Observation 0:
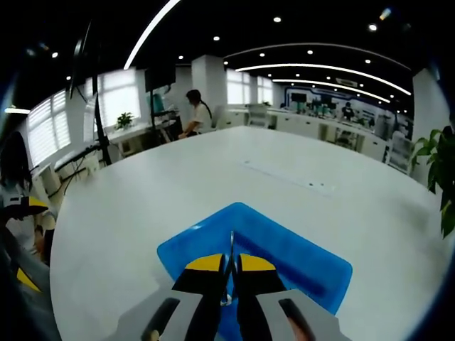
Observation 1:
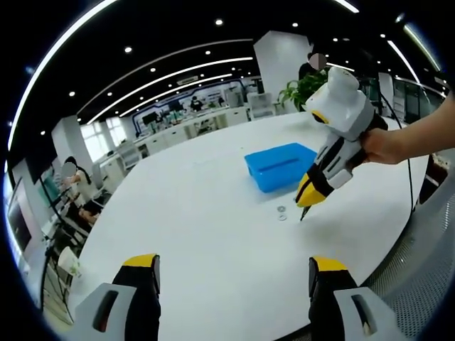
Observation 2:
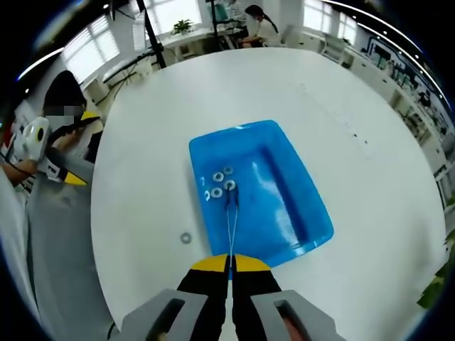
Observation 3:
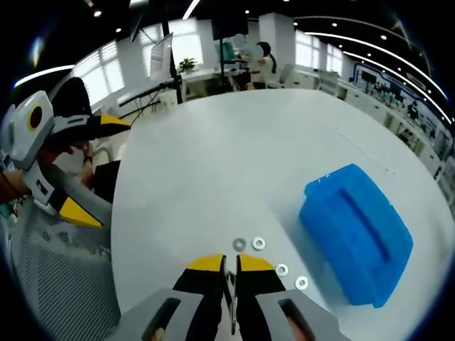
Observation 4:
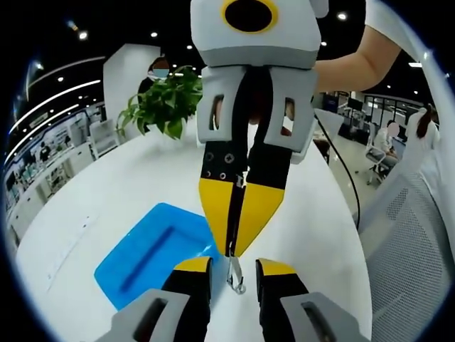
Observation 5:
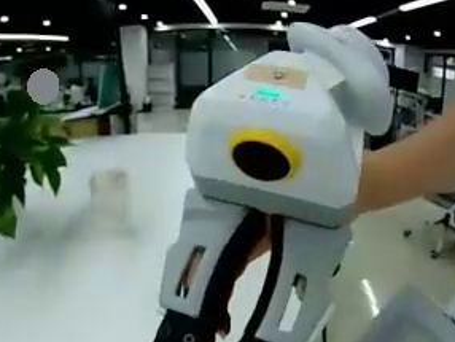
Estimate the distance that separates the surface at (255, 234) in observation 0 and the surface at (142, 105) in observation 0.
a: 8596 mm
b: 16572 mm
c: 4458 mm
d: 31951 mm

c

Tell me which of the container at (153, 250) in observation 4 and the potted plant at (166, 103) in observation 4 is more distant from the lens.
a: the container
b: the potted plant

b

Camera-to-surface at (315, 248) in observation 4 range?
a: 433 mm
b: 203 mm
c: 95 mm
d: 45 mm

b

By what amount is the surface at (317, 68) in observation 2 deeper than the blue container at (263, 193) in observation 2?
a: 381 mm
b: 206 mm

b

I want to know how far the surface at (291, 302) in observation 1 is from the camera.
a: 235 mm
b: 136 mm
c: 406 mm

b

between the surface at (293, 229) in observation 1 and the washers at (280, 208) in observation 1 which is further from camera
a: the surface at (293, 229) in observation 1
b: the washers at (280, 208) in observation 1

b

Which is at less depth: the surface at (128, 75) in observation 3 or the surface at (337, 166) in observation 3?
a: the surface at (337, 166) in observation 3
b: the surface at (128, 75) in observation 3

a

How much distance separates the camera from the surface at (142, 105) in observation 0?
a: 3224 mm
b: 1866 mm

a

